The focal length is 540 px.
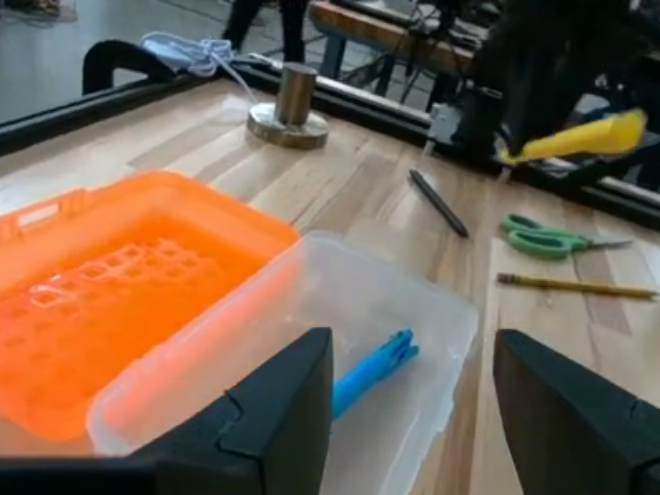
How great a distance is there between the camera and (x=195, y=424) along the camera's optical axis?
0.224ft

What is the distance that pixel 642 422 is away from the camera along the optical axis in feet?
0.209

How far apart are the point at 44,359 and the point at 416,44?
1689 millimetres

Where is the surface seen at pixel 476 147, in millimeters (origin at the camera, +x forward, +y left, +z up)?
(721, -199, 136)

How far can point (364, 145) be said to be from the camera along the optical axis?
2.284ft

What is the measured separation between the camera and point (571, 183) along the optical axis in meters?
0.703

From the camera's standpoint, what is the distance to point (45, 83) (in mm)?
3175

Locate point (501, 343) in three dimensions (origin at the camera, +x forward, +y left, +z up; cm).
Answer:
(10.1, -3.3, -1.8)

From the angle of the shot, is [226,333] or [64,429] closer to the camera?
[64,429]

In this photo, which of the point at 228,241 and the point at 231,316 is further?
the point at 228,241

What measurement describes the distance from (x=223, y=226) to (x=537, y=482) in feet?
1.192

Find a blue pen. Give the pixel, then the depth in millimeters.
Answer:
[373,369], 316 millimeters

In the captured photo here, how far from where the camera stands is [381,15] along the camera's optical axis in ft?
6.434

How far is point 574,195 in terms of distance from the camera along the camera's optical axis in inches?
27.77

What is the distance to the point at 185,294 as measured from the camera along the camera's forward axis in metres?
0.355

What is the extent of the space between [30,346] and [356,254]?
20.6cm

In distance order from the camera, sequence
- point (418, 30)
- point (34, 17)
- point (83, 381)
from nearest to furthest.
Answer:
point (83, 381) → point (418, 30) → point (34, 17)

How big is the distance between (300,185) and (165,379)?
0.298 m
